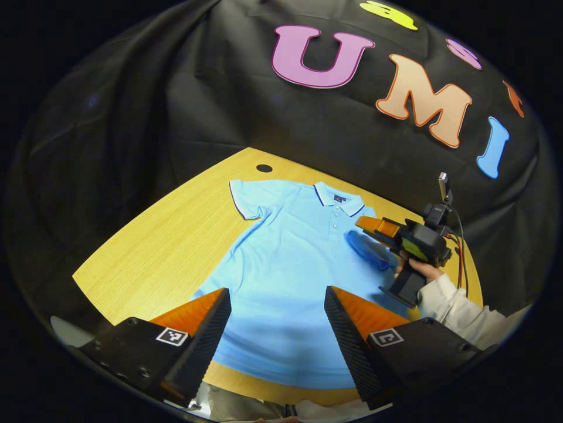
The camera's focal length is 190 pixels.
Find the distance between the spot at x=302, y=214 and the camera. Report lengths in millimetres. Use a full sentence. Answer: From where the picture was taken, the spot at x=302, y=214 is about 451 millimetres away.
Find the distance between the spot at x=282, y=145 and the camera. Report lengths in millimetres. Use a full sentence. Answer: From where the picture was taken, the spot at x=282, y=145 is about 620 millimetres away.
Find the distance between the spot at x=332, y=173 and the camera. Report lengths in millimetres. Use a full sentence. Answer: From where the picture was taken, the spot at x=332, y=173 is about 629 millimetres away.
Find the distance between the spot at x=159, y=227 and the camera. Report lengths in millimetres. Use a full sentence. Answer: From where the picture was taken, the spot at x=159, y=227 is about 324 millimetres away.
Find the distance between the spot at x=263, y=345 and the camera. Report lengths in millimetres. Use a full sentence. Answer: From where the picture was taken, the spot at x=263, y=345 is about 206 millimetres away.
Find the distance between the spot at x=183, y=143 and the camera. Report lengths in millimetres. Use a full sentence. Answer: From where the picture was taken, the spot at x=183, y=143 is about 644 millimetres away.
